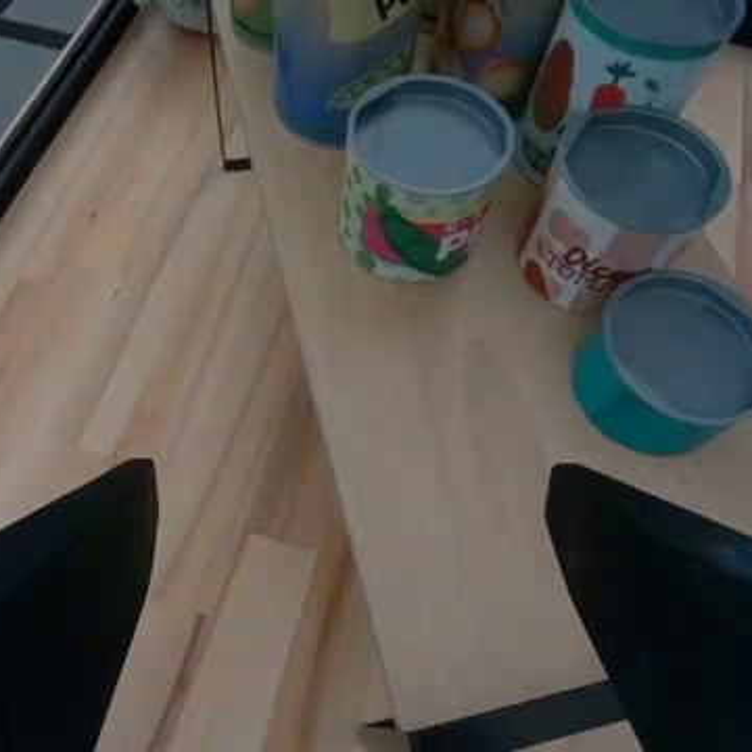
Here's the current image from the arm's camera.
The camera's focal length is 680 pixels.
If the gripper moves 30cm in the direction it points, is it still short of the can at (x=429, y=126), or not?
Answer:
no
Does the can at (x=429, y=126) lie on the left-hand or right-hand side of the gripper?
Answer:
right
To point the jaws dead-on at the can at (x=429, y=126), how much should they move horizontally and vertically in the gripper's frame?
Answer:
3.9cm to the right / 6.0cm up
